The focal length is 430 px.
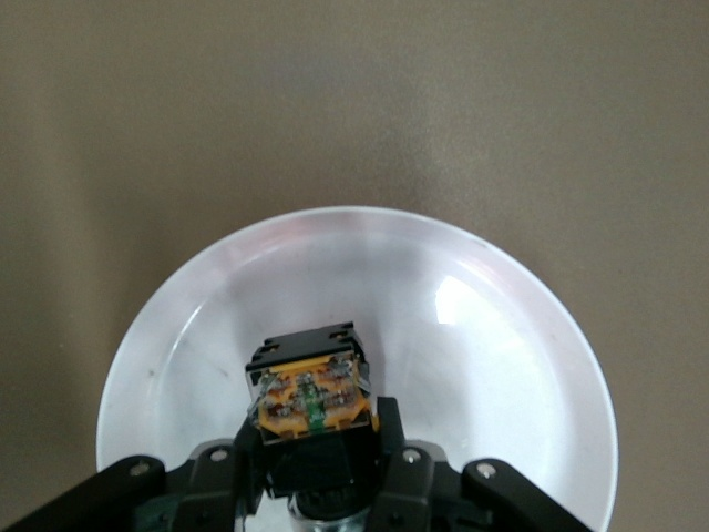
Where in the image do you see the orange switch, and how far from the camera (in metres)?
(310,389), 0.130 metres

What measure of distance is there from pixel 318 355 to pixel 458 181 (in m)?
0.082

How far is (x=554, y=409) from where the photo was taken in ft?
0.519

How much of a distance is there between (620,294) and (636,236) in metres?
0.022

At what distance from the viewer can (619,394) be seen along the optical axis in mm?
167

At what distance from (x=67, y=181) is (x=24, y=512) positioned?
14.0 centimetres

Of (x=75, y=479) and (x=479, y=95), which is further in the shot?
(x=75, y=479)

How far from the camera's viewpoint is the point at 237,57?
157mm

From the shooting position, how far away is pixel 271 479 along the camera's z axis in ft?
0.416

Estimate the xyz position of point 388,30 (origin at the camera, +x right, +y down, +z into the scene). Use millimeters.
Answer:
(11, -86, 155)

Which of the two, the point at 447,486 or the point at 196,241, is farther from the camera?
the point at 196,241

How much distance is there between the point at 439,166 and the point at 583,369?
89 mm

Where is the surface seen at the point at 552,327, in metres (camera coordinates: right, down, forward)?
(0.069, 0.021, 0.151)

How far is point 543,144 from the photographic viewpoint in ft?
0.517

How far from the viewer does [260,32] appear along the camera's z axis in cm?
15.6

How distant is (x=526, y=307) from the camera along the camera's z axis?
0.498ft

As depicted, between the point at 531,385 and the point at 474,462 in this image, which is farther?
the point at 531,385

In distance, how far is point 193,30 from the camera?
0.515 feet

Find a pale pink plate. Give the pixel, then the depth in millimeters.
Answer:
(487, 333), 158 millimeters
